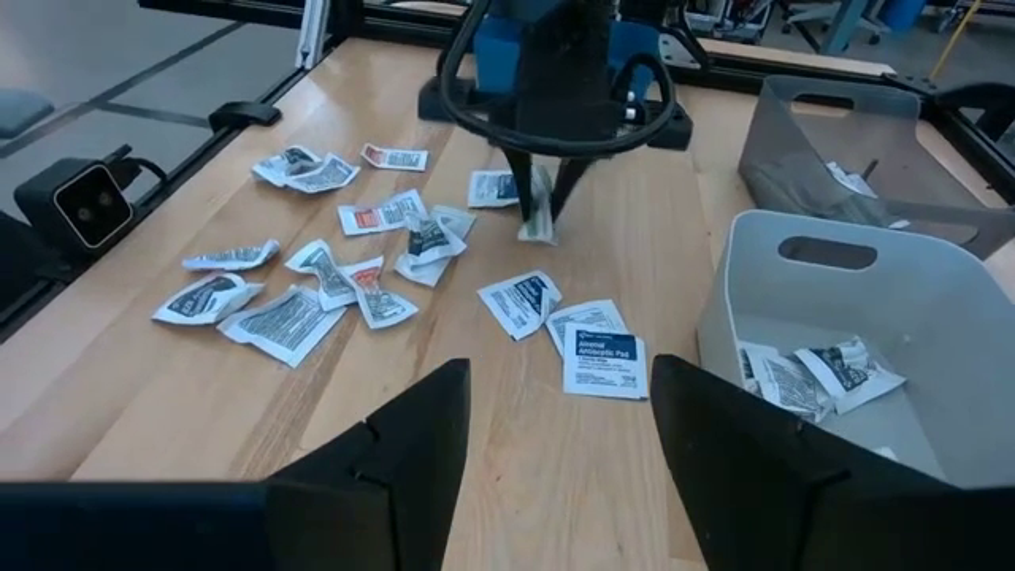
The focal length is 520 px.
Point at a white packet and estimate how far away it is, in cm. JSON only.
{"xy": [283, 325], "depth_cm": 30.6}
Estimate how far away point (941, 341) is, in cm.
28.9
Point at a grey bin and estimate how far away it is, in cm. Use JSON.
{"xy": [893, 156], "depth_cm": 45.5}
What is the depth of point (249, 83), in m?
2.162
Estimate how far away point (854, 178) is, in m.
0.463
